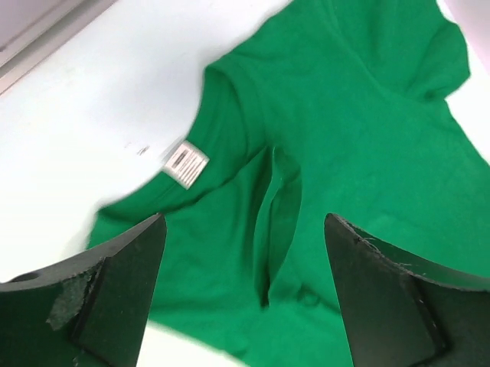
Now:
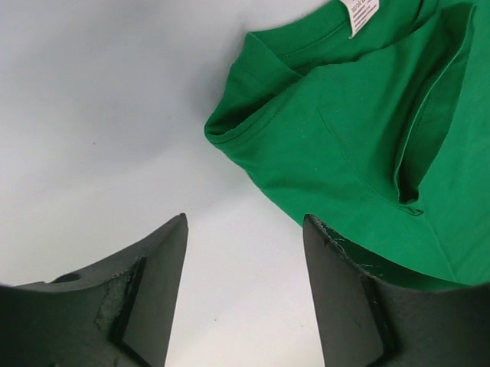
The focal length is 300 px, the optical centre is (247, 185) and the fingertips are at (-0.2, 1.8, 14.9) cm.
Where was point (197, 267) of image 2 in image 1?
out of view
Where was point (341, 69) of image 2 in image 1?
[184, 211]
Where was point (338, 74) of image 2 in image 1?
[183, 215]
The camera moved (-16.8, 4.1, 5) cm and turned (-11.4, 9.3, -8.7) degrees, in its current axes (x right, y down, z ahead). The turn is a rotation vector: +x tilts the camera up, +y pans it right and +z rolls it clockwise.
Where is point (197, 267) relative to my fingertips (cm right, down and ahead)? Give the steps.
In image 1: out of view, so can't triangulate
Estimated depth: about 22.1 cm
Right of the camera = (x - centre x) * depth / focal length = (197 - 247) * 22.1 / 300 = -3.7 cm
Down from the camera = (y - centre y) * depth / focal length = (267 - 185) * 22.1 / 300 = 6.0 cm
Offset = (right, down, depth) - fingertips = (-3.7, 6.0, 22.1) - (-0.2, 1.8, 14.9) = (-3.5, 4.2, 7.2) cm
Would closing now pinch that exact spot? no
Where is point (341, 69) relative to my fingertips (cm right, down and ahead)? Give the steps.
In image 1: (184, 211)
Lens distortion: small
With the camera's turn undone = (184, 211) rotated by (11.4, -9.3, 8.7) degrees = (132, 137)
Parallax in x = 132 - 341 = -209 px
Pixels from centre = 132 - 247 = -115 px
Depth = (focal length * move right - pixels from centre * move ahead) / parallax = (300 * (-16.8) - (-115) * 5) / (-209) = (-5040 - (-575)) / (-209) = -4465 / (-209) = 21.4 cm
Right of the camera = (x - centre x) * depth / focal length = (341 - 247) * 21.4 / 300 = 6.7 cm
Down from the camera = (y - centre y) * depth / focal length = (69 - 185) * 21.4 / 300 = -8.3 cm
Offset = (right, down, depth) - fingertips = (6.7, -8.3, 21.4) - (-0.2, 1.8, 14.9) = (6.9, -10.1, 6.5) cm
Would closing now pinch that exact spot? no
